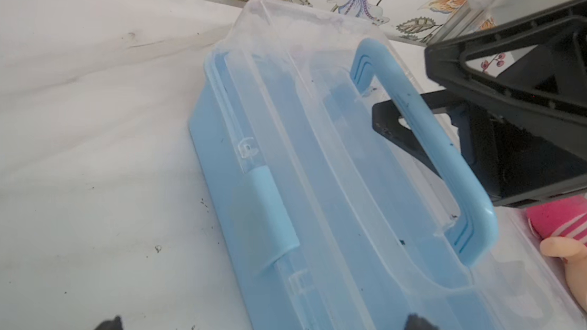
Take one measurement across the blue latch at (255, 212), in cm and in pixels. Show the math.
Physical size: about 5.0 cm
Endpoints: (242, 180), (275, 260)
Size in pixels = sqrt((275 - 242)^2 + (260 - 180)^2) = 87 px
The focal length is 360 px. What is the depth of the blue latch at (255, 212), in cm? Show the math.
Distance from the camera = focal length * physical size / size in pixels = 360 * 5.0 / 87 = 20.7 cm
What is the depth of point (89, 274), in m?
0.214
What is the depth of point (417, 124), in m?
0.199
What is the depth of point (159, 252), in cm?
24.0
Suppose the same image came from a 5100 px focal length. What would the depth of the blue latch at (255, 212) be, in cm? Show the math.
Distance from the camera = focal length * physical size / size in pixels = 5100 * 5.0 / 87 = 293.1 cm
